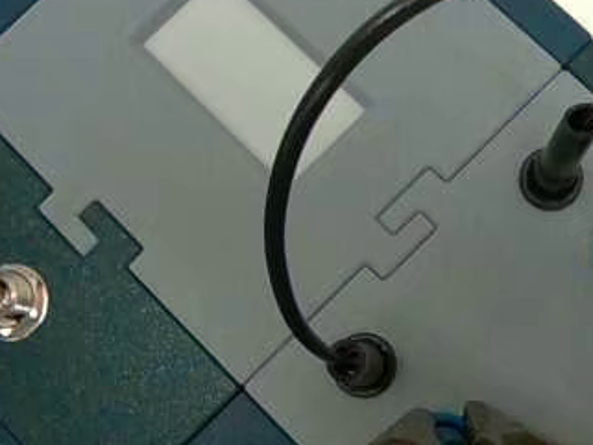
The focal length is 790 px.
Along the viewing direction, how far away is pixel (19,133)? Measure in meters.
0.190 m

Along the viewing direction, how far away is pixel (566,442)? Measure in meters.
0.153 m

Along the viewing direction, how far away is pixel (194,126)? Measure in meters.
0.183 m

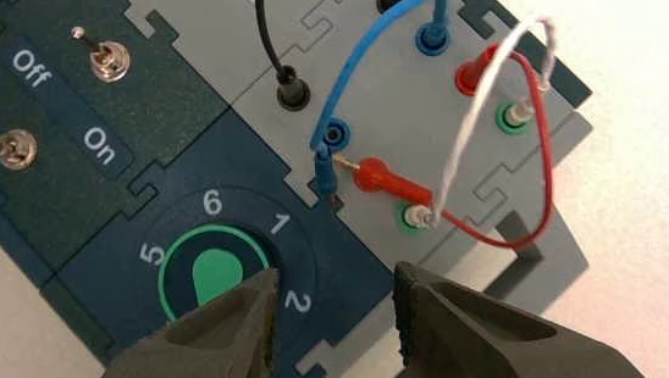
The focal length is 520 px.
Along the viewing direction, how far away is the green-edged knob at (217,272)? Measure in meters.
0.185 m

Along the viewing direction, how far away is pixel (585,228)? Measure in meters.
0.294 m

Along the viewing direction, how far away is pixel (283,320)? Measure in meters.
0.204 m

